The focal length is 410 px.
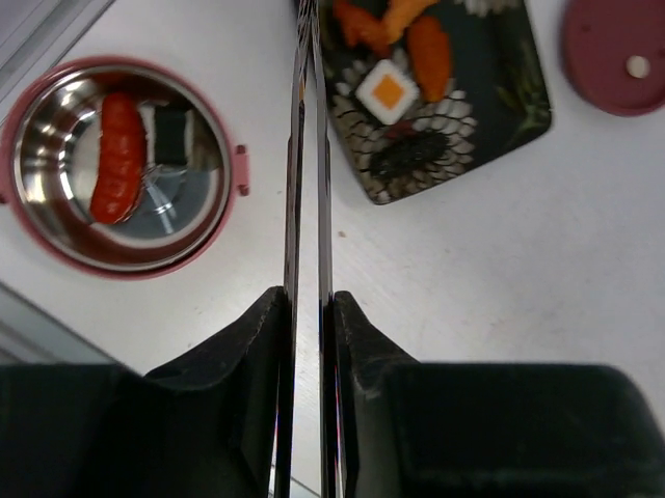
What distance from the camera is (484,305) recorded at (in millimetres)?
411

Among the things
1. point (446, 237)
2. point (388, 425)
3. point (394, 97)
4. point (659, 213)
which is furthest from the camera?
point (659, 213)

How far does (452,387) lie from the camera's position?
0.033 metres

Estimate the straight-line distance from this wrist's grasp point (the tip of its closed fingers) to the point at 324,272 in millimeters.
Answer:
216

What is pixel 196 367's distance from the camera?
7.8 centimetres

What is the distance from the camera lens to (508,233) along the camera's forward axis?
0.403 m

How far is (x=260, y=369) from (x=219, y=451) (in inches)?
1.42

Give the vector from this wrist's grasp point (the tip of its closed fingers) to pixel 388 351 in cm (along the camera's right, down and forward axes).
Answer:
(1.9, 0.4, -6.2)

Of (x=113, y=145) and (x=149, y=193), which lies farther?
(x=149, y=193)

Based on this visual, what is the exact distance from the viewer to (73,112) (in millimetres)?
275

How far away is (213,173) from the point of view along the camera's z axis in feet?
1.102

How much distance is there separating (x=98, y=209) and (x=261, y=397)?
252 millimetres

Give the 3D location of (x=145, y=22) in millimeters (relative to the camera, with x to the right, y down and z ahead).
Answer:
(-137, -177, 309)

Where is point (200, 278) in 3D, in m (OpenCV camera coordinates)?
(-0.107, 0.022, 0.349)

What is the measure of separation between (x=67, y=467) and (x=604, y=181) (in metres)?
0.500

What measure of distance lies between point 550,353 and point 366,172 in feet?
0.951

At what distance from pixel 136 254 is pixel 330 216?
162 mm

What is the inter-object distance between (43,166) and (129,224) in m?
0.072

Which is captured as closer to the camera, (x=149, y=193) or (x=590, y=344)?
(x=149, y=193)

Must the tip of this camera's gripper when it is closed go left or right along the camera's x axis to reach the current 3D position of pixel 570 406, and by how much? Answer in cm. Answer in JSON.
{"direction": "right", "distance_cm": 2.5}

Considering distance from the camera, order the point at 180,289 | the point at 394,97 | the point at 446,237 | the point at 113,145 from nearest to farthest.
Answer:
1. the point at 113,145
2. the point at 394,97
3. the point at 180,289
4. the point at 446,237

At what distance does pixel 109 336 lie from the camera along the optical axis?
1.122 feet

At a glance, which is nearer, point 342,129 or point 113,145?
point 113,145

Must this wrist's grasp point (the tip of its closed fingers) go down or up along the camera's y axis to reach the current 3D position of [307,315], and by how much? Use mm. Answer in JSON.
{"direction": "down", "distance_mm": 41}

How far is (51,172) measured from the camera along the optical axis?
0.915 ft

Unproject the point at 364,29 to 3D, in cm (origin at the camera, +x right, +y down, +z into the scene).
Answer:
(3.1, -17.5, 31.6)

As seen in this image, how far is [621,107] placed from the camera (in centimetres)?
38.9
